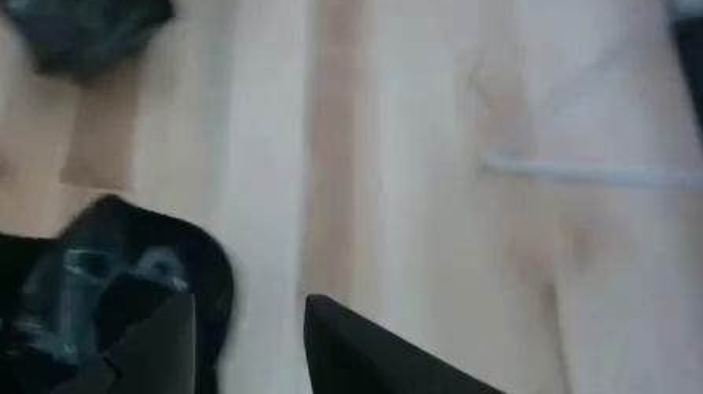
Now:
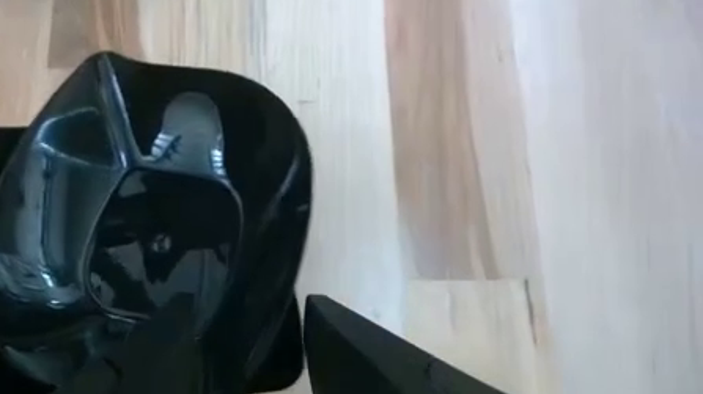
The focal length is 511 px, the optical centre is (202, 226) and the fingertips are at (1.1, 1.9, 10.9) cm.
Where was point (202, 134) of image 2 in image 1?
[170, 262]
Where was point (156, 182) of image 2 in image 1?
[143, 287]
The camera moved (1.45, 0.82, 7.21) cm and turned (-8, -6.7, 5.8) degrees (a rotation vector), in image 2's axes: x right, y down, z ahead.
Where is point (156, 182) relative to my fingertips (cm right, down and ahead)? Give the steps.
In image 1: (143, 287)
Lens distortion: small
With the camera's turn undone = (143, 287) rotated by (8, 6.7, -5.8) degrees = (206, 218)
Disparity in x = 206 - 156 = 50 px
Pixels from centre = 206 - 202 = 4 px
Depth = (focal length × move right - pixels from centre × move ahead) / disparity = (511 × 1.45 - 4 × 7.21) / 50 = (740.95 - 28.84) / 50 = 712.11 / 50 = 14.2 cm
Right of the camera = (x - centre x) × depth / focal length = (156 - 202) × 14.2 / 511 = -1.3 cm
Down from the camera = (y - centre y) × depth / focal length = (182 - 226) × 14.2 / 511 = -1.2 cm
Offset = (right, down, depth) - fingertips = (-1.3, -1.2, 14.2) - (1.1, 1.9, 10.9) = (-2.4, -3.1, 3.3) cm
Between the fingers? no
